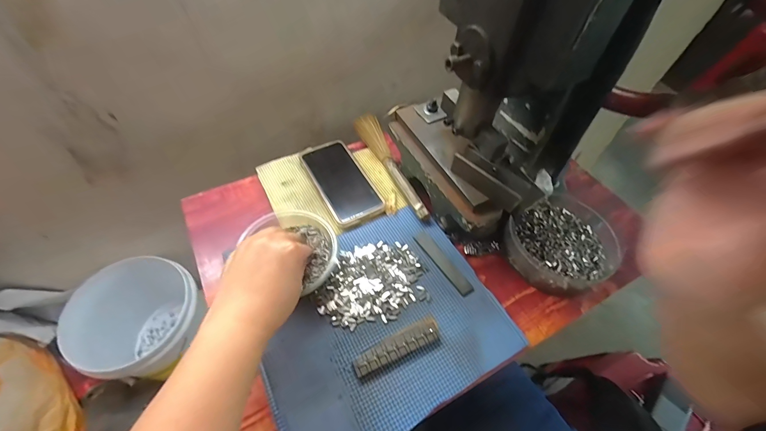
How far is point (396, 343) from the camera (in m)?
0.35
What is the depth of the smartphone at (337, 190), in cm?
49.0
